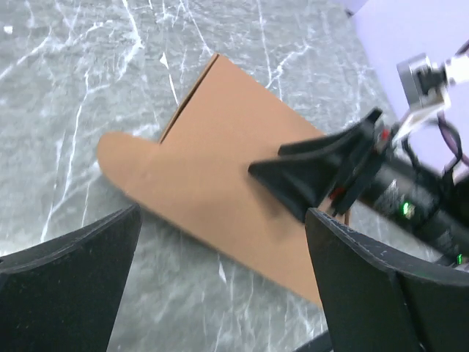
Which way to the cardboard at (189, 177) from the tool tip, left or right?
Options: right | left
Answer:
left
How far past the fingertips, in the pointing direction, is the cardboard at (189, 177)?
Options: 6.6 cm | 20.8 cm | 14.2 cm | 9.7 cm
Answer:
9.7 cm
